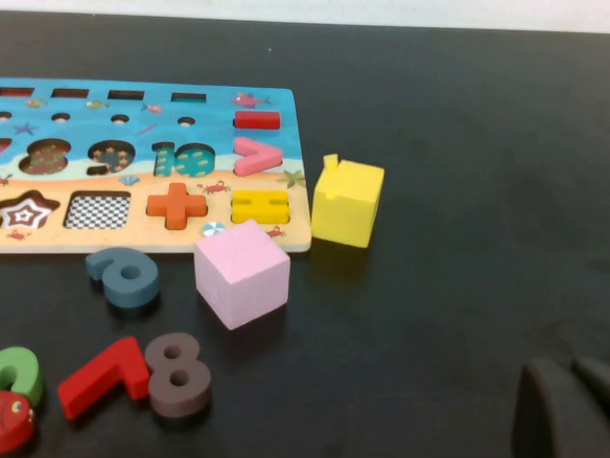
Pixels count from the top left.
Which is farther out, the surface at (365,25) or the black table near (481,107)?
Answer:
the surface at (365,25)
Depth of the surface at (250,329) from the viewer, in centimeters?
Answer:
27.8 cm
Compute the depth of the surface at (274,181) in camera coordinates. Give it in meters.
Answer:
0.365 m
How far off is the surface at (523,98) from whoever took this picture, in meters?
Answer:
0.477 m
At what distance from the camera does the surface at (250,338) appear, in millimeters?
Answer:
274 mm
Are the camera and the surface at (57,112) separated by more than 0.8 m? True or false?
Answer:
false
